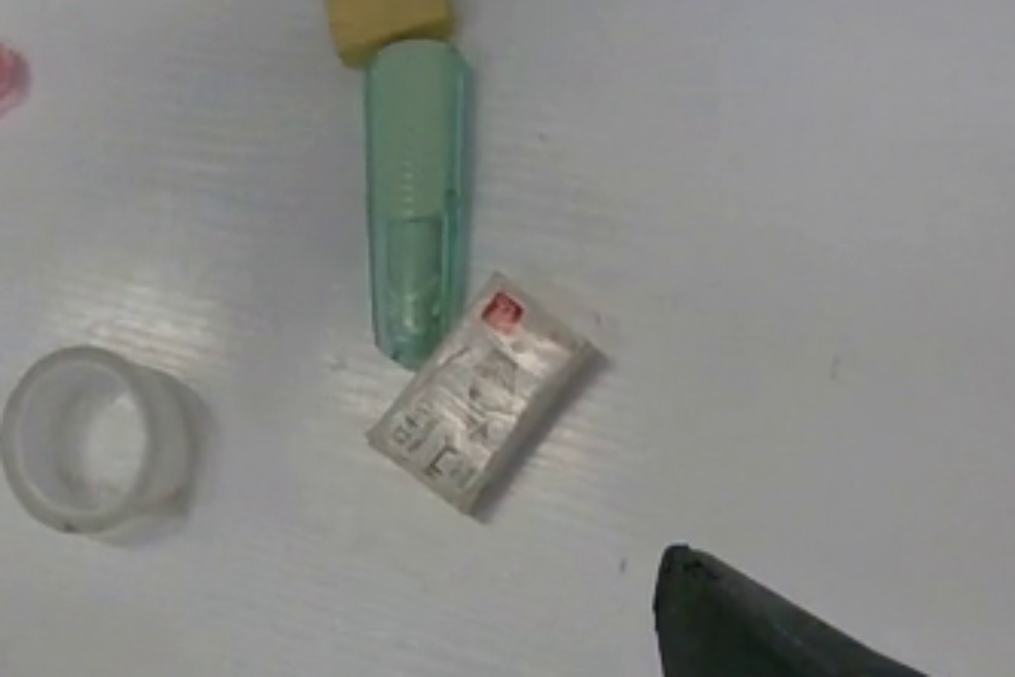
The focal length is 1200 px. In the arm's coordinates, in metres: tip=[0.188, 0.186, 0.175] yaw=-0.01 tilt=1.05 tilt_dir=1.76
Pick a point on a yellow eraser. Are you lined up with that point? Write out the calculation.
Yellow eraser: pixel (385, 4)
Going straight down, the gripper lands at: (545, 589)
Offset right in the picture ≈ -0.038 m
Offset up in the picture ≈ 0.154 m
Picture right, in the arm's axes = (cos(yaw), sin(yaw)) = (cos(-0.01), sin(-0.01)) = (1.000, -0.010)
Picture up, in the arm's axes = (-sin(yaw), cos(yaw)) = (0.010, 1.000)
Move = offset right × picture right + offset up × picture up = -0.038 × (1.000, -0.010) + 0.154 × (0.010, 1.000) = (-0.036, 0.154) m
Goal = tip + move = (0.188, 0.186) + (-0.036, 0.154) = (0.152, 0.340) m
Distance to move = √((-0.036)² + 0.154²) = 0.158 m
Lined up (within 0.02 m)? 0.158 ≥ 0.02, so no
